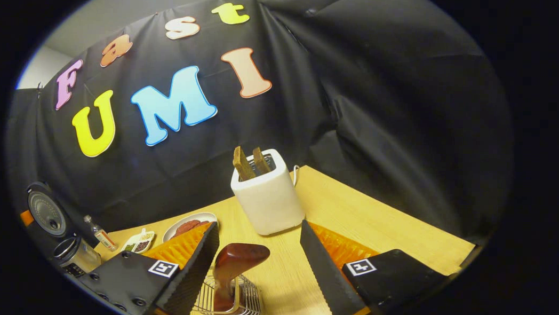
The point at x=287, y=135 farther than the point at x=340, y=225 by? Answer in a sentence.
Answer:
How much farther the point at x=287, y=135 is than the point at x=340, y=225 from the camera: 18.6 inches.
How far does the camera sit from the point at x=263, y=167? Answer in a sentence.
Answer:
The point at x=263, y=167 has a depth from the camera of 13.4 inches.
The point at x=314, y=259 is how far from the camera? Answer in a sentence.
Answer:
The camera is separated from the point at x=314, y=259 by 4.0 inches.
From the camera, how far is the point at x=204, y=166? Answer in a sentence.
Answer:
The distance from the camera to the point at x=204, y=166 is 26.1 inches.
